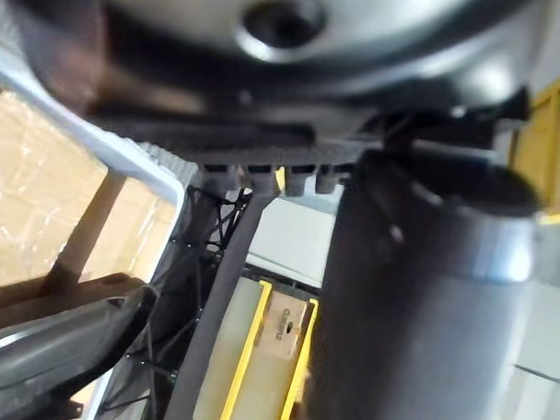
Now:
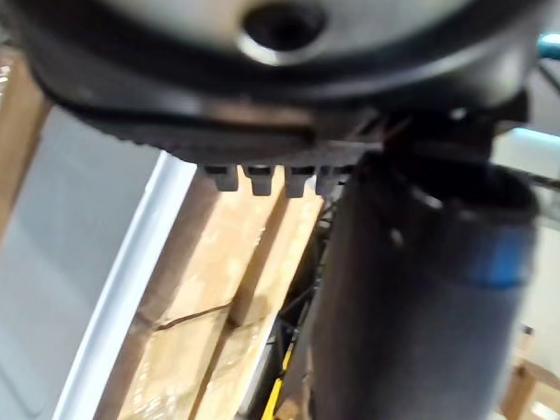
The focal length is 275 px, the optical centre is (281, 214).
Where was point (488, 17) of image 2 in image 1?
on the gripper
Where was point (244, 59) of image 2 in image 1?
moved
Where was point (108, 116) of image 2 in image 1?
on the gripper
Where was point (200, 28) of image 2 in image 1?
moved
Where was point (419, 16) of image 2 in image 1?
moved
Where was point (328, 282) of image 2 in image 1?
on the gripper
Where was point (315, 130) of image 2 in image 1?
on the gripper
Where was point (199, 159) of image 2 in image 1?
on the gripper
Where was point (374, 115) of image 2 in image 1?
on the gripper
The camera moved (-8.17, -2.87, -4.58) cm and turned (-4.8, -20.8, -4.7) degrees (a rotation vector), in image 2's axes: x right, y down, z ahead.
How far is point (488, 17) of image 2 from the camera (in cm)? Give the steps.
Same point in image 1: it moves with the camera, so can't triangulate
Estimated depth ≈ 4.1 cm
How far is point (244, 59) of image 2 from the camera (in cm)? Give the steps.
Same point in image 1: it moved, so can't triangulate
Estimated depth ≈ 4.7 cm
